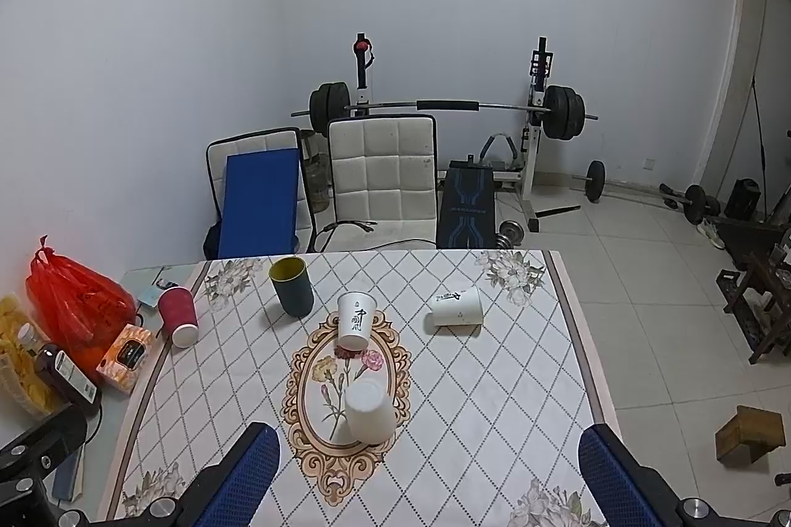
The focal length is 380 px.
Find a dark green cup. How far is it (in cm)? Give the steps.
Location: (287, 275)
Edges: (283, 257), (303, 317)
Span in the image = √((303 - 283)² + (317 - 257)²) = 63 px
Physical span ≈ 12.2 cm
Depth = focal length × physical span / span in the image = 380 × 12.2 / 63 = 73.6 cm
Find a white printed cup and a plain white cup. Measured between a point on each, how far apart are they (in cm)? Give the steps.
White printed cup: at (459, 308), depth ≈ 66.7 cm
Plain white cup: at (369, 414), depth ≈ 50.2 cm
Gap across the image ≈ 19.9 cm
Depth gap = 66.7 - 50.2 = 16.5 cm
Straight-line distance = √(gap across the image² + depth gap²) = √(19.9² + 16.5²) = 25.9 cm
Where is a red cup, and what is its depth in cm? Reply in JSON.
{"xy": [177, 311], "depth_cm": 65.4}
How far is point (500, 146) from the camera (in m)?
2.320
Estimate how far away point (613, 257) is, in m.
2.031
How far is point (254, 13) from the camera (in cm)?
129.7
